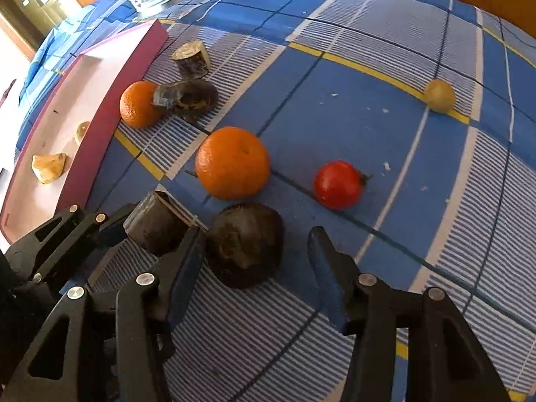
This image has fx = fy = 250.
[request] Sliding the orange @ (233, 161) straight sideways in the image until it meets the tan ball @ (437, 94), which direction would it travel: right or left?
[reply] right
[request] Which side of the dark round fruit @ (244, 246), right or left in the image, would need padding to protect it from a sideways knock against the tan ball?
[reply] right
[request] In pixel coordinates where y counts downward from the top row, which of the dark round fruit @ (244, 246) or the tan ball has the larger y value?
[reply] the dark round fruit
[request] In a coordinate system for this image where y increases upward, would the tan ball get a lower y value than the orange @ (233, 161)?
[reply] no
